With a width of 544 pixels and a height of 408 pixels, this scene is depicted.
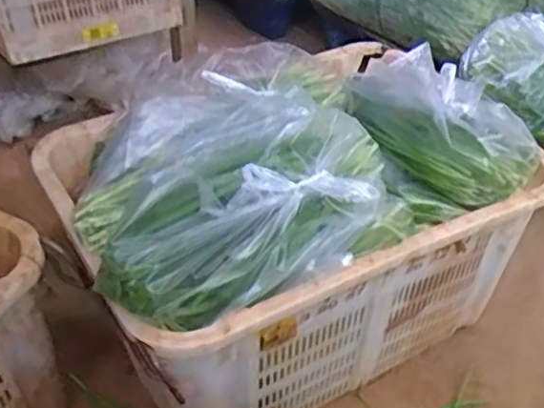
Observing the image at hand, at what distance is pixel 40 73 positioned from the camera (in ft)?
5.013

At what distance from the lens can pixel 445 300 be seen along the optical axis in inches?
38.94

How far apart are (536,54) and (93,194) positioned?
90.8cm

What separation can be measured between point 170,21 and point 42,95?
0.371 metres

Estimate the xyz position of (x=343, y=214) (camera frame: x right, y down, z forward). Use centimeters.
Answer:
(8.7, 1.4, 77.3)

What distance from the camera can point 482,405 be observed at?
1.030m

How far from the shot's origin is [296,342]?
2.739ft

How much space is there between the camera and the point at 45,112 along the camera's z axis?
5.313ft

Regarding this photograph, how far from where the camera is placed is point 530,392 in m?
1.052

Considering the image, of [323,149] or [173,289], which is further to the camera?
[323,149]

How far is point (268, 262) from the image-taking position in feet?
2.351

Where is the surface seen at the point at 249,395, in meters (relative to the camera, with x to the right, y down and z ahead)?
(-0.030, 0.263, 0.866)

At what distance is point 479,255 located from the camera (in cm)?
95.1

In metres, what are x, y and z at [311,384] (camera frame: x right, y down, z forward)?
(0.060, 0.271, 0.940)

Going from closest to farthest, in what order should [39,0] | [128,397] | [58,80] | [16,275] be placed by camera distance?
1. [16,275]
2. [128,397]
3. [39,0]
4. [58,80]

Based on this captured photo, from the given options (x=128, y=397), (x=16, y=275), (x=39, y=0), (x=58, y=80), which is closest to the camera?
(x=16, y=275)

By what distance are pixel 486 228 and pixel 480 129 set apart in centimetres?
14.0

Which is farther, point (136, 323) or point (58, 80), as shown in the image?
point (58, 80)

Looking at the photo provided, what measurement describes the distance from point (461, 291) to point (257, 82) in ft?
1.511

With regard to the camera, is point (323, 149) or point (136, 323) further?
point (323, 149)

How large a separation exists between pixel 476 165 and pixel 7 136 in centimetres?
118.6

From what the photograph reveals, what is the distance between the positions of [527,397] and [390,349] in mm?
267

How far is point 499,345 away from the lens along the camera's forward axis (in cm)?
112.3
